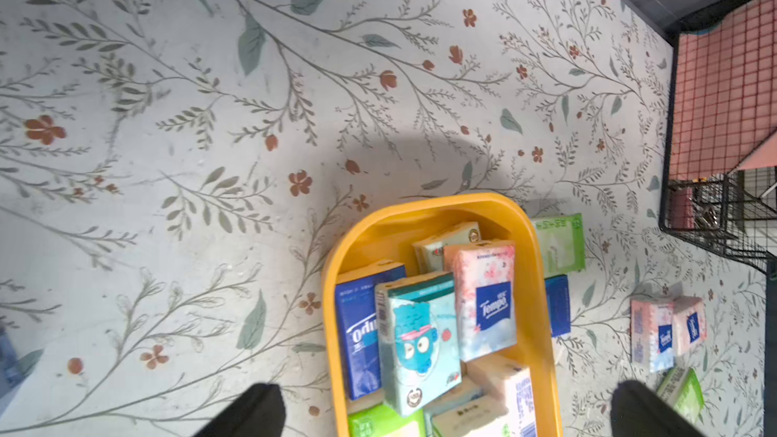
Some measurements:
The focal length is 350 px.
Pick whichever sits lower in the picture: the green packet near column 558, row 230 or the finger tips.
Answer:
In the picture, the finger tips appear lower than the green packet near column 558, row 230.
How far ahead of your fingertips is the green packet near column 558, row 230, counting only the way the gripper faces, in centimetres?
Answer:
21.8 centimetres forward.
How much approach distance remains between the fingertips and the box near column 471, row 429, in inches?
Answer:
About 3.2 inches along the axis.
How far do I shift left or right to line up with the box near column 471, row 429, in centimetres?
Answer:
Around 2.0 centimetres right.
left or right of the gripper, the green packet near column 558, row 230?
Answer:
Right, I think.
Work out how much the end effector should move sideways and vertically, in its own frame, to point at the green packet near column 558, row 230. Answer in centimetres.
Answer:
You'd move 11.0 centimetres right and 8.3 centimetres down.
